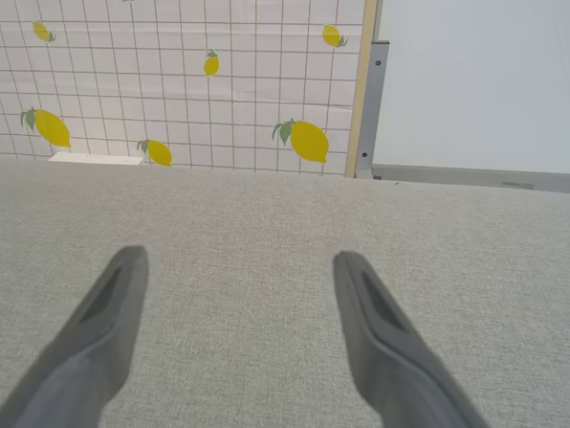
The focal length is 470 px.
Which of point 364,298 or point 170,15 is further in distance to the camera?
point 170,15

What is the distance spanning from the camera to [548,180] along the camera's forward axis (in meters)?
1.211

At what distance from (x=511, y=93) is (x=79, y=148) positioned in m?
0.981

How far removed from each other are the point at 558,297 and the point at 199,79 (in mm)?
771

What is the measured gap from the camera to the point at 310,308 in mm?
324

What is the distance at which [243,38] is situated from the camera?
2.986 feet

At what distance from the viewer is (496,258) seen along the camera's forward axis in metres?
0.393

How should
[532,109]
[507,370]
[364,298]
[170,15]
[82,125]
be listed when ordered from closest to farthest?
[364,298], [507,370], [170,15], [82,125], [532,109]

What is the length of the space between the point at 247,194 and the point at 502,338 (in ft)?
0.804

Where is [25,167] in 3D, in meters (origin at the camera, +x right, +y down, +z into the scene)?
(-0.289, -0.053, 0.499)

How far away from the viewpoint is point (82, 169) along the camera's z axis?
491mm

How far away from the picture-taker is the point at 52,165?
501mm

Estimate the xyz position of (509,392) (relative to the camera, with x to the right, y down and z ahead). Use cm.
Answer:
(12.6, 10.1, 28.3)

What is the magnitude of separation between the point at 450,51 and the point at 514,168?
335 mm

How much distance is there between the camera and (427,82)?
112.2 centimetres

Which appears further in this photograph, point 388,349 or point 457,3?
point 457,3

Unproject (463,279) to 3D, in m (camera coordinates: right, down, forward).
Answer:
(0.130, 0.048, 0.367)

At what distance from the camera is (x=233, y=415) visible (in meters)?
0.255

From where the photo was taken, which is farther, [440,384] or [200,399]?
[200,399]

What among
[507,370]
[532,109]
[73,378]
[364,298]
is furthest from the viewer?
[532,109]

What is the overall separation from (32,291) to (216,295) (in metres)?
0.133

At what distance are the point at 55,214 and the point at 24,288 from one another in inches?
4.08

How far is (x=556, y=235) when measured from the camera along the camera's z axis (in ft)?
1.428
